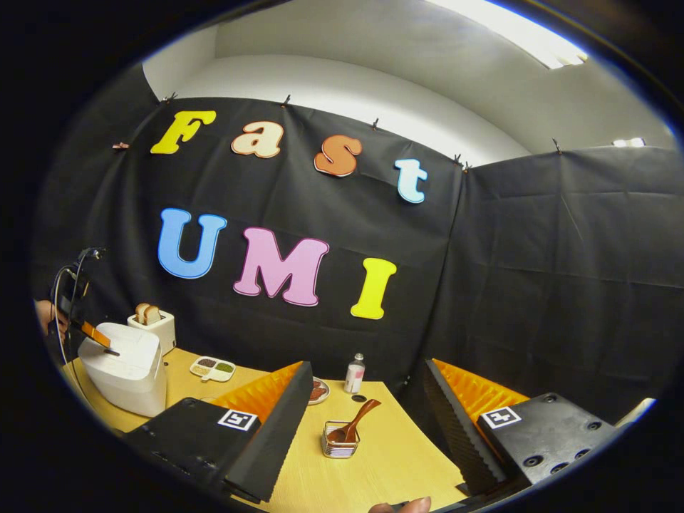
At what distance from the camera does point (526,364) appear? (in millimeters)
Roughly 587 mm.
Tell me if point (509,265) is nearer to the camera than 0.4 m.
no
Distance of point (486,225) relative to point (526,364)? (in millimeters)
Just about 855 mm.
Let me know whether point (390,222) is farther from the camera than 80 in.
no
